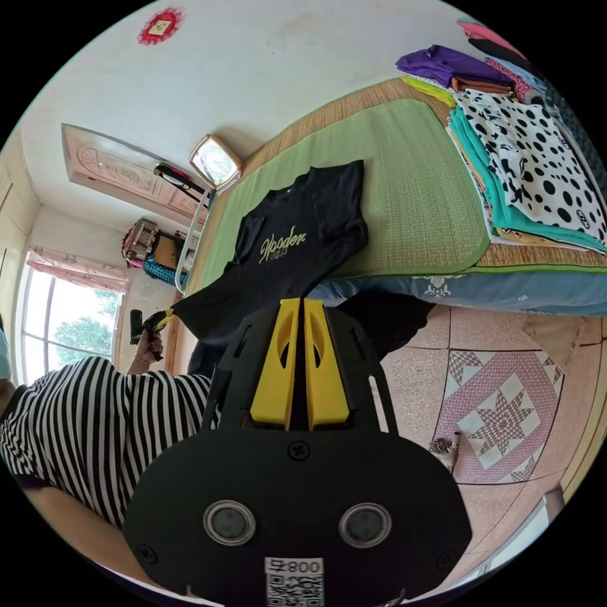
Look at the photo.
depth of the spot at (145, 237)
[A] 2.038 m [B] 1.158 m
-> [A] 2.038 m
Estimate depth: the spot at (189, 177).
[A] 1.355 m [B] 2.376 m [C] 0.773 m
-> [A] 1.355 m
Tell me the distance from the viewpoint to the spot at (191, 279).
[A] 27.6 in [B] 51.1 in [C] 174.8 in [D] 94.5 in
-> [B] 51.1 in
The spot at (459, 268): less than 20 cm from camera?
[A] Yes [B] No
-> [B] No
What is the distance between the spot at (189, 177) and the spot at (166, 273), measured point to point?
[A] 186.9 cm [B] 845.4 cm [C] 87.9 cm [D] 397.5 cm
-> [A] 186.9 cm
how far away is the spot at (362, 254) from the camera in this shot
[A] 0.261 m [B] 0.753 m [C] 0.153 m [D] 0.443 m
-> [D] 0.443 m
